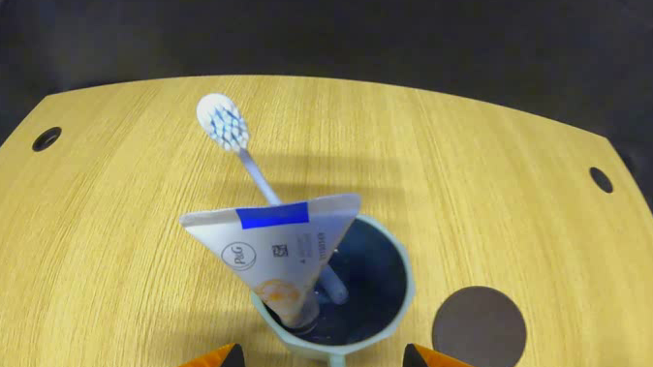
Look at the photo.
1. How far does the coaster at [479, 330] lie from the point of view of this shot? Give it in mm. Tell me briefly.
196 millimetres or so.
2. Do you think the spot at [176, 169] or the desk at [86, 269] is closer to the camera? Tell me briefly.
The desk at [86, 269] is nearer the lens.
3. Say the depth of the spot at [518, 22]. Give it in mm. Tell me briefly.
289 millimetres from the camera.
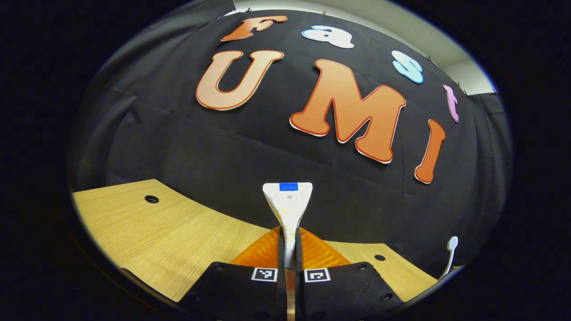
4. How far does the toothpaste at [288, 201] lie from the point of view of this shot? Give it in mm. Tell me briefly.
129 millimetres or so.
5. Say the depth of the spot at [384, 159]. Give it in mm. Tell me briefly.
425 millimetres from the camera.
